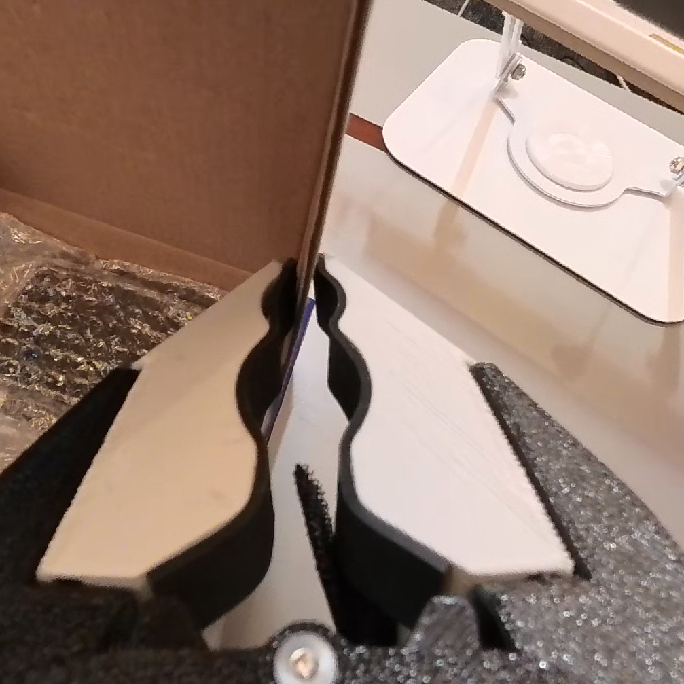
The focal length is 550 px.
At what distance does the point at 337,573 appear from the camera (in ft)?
0.769

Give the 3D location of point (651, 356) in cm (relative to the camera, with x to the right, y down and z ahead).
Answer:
(17.6, 0.7, 32.8)

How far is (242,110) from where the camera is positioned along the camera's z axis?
5.54 inches

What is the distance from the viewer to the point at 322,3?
0.353 ft

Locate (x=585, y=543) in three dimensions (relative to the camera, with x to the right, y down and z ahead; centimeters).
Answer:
(2.9, 2.4, 7.0)

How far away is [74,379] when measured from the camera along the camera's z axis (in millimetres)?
219

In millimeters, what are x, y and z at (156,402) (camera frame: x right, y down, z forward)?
(-30, 9, 86)

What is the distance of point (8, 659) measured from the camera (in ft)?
0.182

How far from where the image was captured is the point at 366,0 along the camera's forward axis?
0.333 feet

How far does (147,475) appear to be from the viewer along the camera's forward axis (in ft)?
0.246

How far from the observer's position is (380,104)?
375mm

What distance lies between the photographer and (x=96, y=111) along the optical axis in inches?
6.14

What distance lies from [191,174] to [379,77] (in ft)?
0.869
